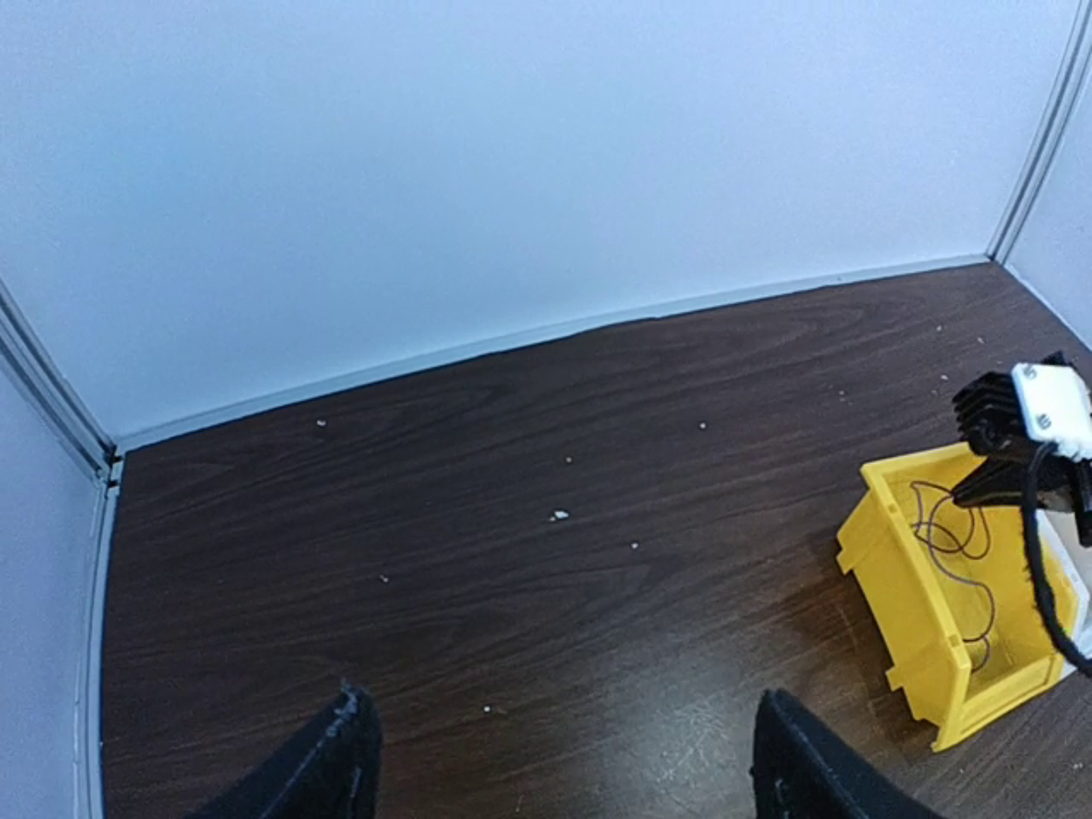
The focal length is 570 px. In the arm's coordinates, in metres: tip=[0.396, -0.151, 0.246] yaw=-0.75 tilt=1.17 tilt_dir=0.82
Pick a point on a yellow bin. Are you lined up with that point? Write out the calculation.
Yellow bin: at (923, 609)
Where the gripper would land if lowered vertically: (567, 814)
Offset right in the picture: about 0.205 m
Offset up in the picture: about 0.085 m
Picture right, in the arm's axes = (cos(yaw), sin(yaw)) = (cos(-0.75), sin(-0.75)) = (0.732, -0.682)
Picture up, in the arm's axes = (-sin(yaw), cos(yaw)) = (0.682, 0.732)
Move = offset right * picture right + offset up * picture up = 0.205 * (0.732, -0.682) + 0.085 * (0.682, 0.732) = (0.208, -0.078) m
Goal = tip + move = (0.396, -0.151) + (0.208, -0.078) = (0.604, -0.229) m
Length of the move = sqrt(0.208^2 + (-0.078)^2) = 0.222 m
Lined up (within 0.02 m)? 0.222 >= 0.02, so no
